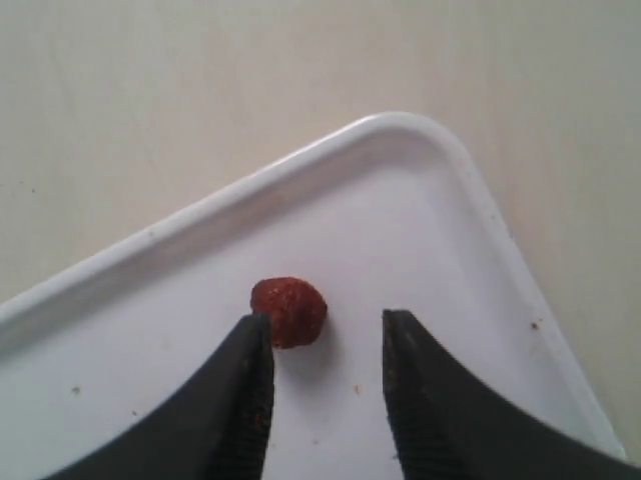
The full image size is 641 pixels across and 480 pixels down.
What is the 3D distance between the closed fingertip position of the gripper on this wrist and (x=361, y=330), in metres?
0.07

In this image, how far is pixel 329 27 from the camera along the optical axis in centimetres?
18.2

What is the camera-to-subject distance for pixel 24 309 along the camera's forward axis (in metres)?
0.18

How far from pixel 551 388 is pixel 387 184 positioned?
0.10 meters

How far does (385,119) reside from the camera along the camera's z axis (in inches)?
7.04

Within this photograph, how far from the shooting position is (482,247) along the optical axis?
0.18 metres

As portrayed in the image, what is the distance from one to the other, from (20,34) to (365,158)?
13.7 centimetres

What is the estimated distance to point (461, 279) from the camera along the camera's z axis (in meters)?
0.18

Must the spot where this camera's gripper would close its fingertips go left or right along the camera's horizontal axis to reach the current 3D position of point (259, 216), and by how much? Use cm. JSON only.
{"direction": "left", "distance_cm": 2.4}

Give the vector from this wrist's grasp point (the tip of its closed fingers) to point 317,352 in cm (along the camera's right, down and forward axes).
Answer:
(-0.2, 1.9, 6.7)

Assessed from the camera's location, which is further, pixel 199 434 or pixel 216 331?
pixel 216 331

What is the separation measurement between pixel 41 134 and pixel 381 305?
143 mm

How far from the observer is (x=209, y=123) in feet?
0.61

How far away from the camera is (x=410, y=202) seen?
183 millimetres

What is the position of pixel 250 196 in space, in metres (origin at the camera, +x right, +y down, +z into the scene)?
(-0.025, -0.008, 0.182)

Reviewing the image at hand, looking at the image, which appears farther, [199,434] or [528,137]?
[528,137]

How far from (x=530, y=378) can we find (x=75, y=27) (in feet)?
0.70

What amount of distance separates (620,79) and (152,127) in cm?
17.2

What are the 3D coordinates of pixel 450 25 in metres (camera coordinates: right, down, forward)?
(0.048, -0.070, 0.180)

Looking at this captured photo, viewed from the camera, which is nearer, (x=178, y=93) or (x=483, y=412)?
(x=483, y=412)

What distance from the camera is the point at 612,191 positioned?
18.1cm

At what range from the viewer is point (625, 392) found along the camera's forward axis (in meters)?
0.18

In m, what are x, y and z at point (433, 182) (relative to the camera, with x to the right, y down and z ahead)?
(0.042, -0.013, 0.182)

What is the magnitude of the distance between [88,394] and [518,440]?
17.3cm

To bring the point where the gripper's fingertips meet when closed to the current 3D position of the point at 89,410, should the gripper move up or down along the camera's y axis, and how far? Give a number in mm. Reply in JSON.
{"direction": "down", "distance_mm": 42}
